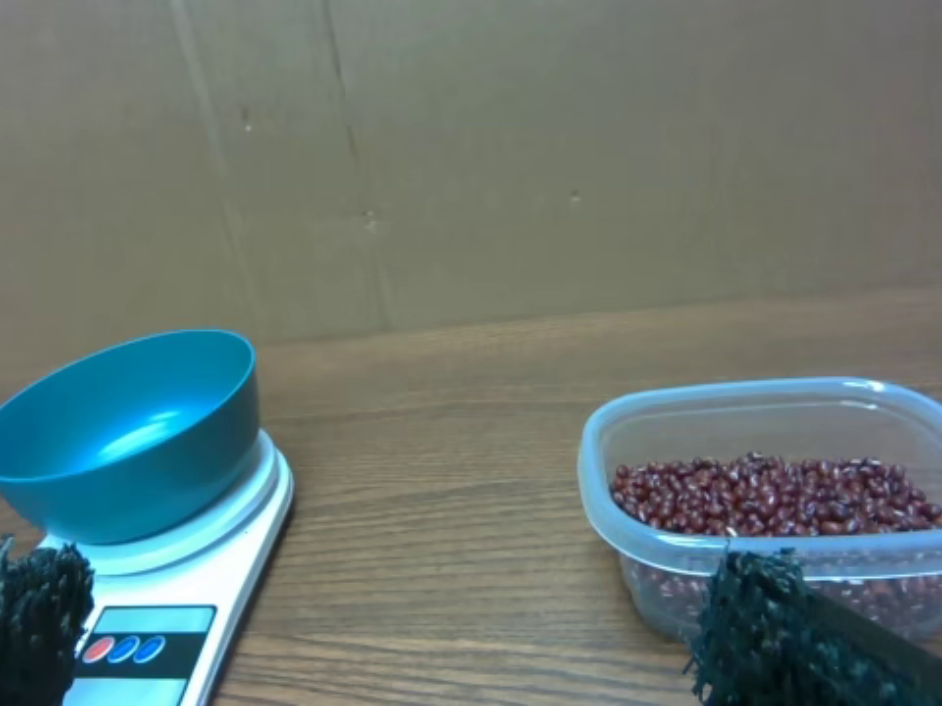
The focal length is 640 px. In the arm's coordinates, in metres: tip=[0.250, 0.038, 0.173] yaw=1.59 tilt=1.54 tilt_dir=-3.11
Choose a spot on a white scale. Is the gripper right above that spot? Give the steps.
White scale: at (179, 577)
Going straight down, the gripper lands: below the image
Error right in the image ≈ -0.154 m
Error up in the image ≈ 0.184 m
Image right, in the arm's axes = (cos(yaw), sin(yaw)) = (cos(1.59), sin(1.59)) = (-0.019, 1.000)
Image up, in the arm's axes = (-sin(yaw), cos(yaw)) = (-1.000, -0.019)
Move = error right · image right + error up · image up = -0.154 · (-0.019, 1.000) + 0.184 · (-1.000, -0.019) = (-0.181, -0.157) m
Goal = tip + move = (0.250, 0.038) + (-0.181, -0.157) = (0.069, -0.119) m
Length of the move = √((-0.181)² + (-0.157)²) = 0.240 m
Lined up (within 0.02 m)? 0.240 ≥ 0.02, so no
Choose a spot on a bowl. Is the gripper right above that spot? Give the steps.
Bowl: at (807, 418)
Going straight down, the gripper lands: below the image
Error right in the image ≈ 0.179 m
Error up in the image ≈ 0.201 m
Image right, in the arm's axes = (cos(yaw), sin(yaw)) = (cos(1.59), sin(1.59)) = (-0.019, 1.000)
Image up, in the arm's axes = (-sin(yaw), cos(yaw)) = (-1.000, -0.019)
Move = error right · image right + error up · image up = 0.179 · (-0.019, 1.000) + 0.201 · (-1.000, -0.019) = (-0.204, 0.175) m
Goal = tip + move = (0.250, 0.038) + (-0.204, 0.175) = (0.046, 0.213) m
Length of the move = √((-0.204)² + 0.175²) = 0.269 m
Lined up (within 0.02 m)? 0.269 ≥ 0.02, so no
